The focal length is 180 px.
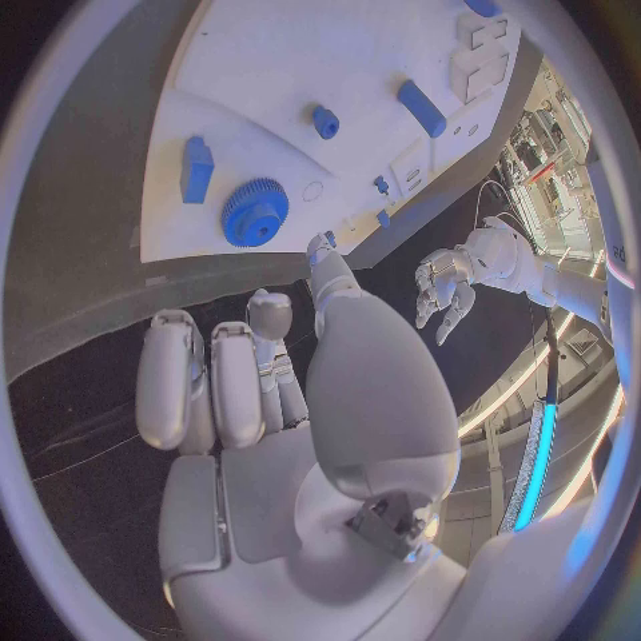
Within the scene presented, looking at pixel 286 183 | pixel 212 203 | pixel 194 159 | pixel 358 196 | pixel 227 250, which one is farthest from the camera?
pixel 358 196

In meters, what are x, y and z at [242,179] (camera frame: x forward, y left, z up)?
(0.111, 0.053, 0.083)

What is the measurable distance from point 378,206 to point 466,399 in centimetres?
141.6

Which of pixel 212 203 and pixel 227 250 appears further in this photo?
pixel 227 250

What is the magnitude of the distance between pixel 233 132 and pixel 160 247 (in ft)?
0.294

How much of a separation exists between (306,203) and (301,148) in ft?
0.260

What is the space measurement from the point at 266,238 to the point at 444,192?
19.41 inches

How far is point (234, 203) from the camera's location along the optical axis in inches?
4.59

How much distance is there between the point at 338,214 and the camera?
0.234 m

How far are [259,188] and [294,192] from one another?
0.046 m

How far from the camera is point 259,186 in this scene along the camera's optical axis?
0.119 metres

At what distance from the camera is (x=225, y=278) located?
0.735 feet

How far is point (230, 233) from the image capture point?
0.133m

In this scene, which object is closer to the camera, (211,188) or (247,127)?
(247,127)

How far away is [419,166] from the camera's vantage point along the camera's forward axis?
0.196 metres

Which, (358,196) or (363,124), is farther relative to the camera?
(358,196)

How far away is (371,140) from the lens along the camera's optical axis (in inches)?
4.76

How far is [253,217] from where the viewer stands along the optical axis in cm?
12.8

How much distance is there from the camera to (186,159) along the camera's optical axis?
6.5 centimetres

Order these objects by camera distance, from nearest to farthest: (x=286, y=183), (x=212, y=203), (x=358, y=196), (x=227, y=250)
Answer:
1. (x=212, y=203)
2. (x=286, y=183)
3. (x=227, y=250)
4. (x=358, y=196)

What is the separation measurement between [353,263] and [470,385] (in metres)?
1.235

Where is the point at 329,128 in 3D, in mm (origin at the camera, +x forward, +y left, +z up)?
(82, -8, 89)

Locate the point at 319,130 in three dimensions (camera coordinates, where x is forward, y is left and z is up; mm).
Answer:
(80, -3, 86)
